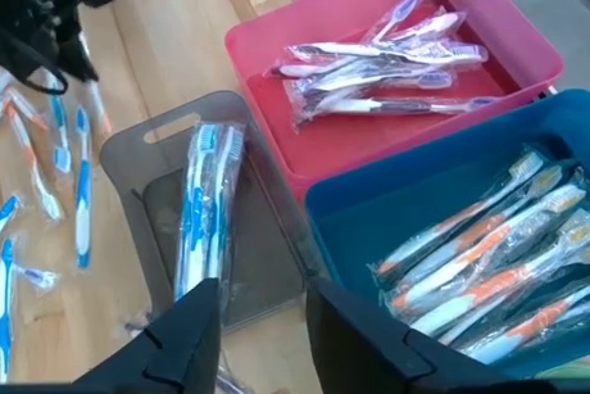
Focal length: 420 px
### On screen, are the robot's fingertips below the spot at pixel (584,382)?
No.

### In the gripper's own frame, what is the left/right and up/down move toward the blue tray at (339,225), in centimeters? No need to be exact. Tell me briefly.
Shift 9 cm to the right and 8 cm down.

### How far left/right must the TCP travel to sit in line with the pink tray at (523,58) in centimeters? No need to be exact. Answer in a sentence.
The horizontal offset in the image from the tool tip to the pink tray at (523,58) is 26 cm to the right.

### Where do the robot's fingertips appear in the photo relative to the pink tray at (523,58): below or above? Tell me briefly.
The robot's fingertips appear below the pink tray at (523,58) in the photo.

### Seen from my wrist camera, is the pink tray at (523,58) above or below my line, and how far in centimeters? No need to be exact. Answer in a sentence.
In the tool frame, the up-or-down offset from the tool line to the pink tray at (523,58) is 7 cm up.

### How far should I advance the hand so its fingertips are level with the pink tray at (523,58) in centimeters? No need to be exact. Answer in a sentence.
Along the tool axis, the pink tray at (523,58) sits beyond the tool tip by 32 cm.

